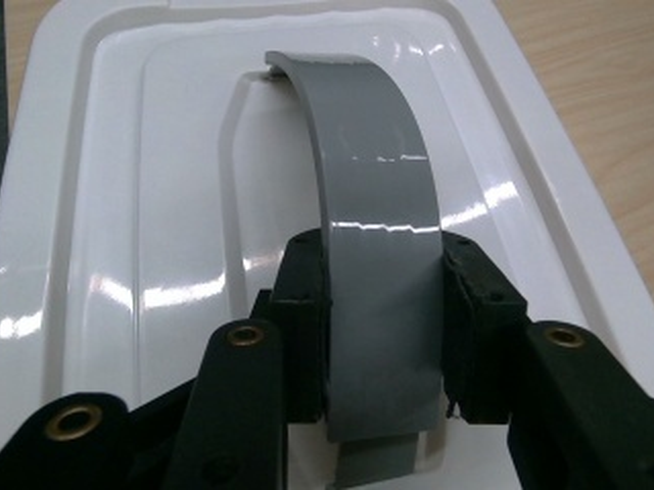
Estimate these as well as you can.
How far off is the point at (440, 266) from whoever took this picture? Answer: 9.1 cm
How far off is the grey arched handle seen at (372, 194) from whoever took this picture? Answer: 9.2 cm
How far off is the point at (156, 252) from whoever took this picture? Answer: 17.9 cm
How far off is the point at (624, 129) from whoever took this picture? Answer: 21.1 cm
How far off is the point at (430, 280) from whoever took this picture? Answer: 9.1 cm
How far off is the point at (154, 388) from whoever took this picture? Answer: 15.9 cm
